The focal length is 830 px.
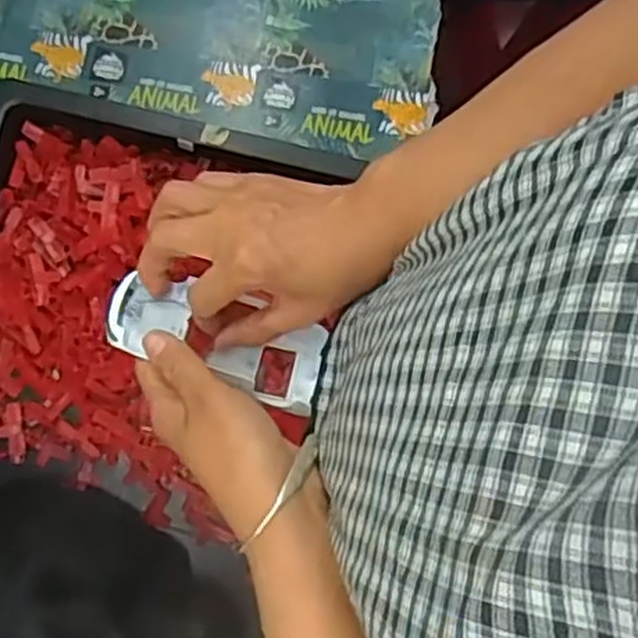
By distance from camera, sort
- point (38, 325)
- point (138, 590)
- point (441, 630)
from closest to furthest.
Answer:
point (441, 630) → point (138, 590) → point (38, 325)

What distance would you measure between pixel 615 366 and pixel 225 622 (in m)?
0.459

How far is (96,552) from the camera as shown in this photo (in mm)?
557

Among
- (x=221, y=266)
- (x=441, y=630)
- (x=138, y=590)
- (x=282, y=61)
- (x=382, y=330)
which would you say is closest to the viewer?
(x=441, y=630)

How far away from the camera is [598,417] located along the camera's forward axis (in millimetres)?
210

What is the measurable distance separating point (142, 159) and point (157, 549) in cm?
28.2

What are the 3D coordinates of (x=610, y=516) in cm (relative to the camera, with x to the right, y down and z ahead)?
(5.7, 3.9, 17.8)

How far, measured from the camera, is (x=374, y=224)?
1.404ft

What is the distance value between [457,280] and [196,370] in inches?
6.57

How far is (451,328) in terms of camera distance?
29.4cm

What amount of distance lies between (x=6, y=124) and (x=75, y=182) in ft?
0.222

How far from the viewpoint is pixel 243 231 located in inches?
16.71

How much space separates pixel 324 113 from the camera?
26.82 inches

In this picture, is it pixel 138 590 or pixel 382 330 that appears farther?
pixel 138 590

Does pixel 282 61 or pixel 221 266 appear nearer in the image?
pixel 221 266

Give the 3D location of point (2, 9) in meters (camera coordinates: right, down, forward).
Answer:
(-0.265, -0.259, 0.648)

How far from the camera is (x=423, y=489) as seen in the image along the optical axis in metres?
0.273

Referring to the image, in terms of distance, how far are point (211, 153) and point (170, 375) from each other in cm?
22.4

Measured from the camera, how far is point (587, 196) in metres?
0.239

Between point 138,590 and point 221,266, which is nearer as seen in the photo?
point 221,266

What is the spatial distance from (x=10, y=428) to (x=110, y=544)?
126 mm

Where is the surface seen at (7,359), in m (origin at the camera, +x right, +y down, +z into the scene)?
(-0.238, 0.030, 0.617)

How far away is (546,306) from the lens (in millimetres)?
236
